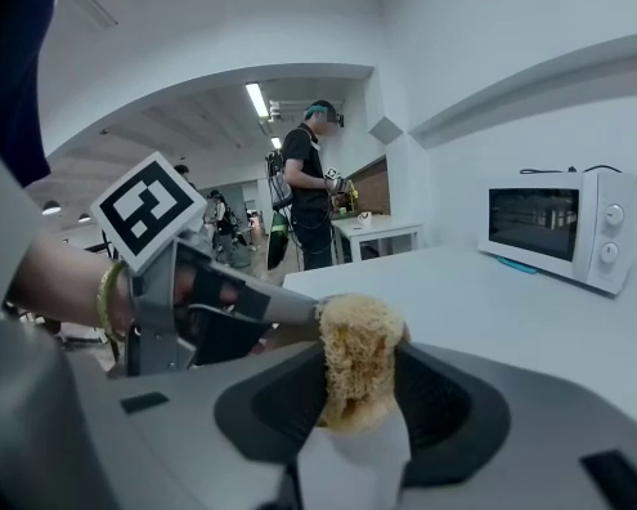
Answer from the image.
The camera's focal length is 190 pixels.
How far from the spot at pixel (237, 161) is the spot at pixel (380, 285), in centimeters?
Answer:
571.2 centimeters.
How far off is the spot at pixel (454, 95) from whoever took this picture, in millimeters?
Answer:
710 millimeters.
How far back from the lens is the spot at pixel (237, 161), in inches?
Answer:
195.3 inches.
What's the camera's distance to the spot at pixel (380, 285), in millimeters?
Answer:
461 millimeters.
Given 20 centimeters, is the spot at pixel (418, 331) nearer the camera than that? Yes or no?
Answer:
No.
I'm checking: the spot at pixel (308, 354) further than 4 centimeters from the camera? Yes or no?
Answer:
Yes.
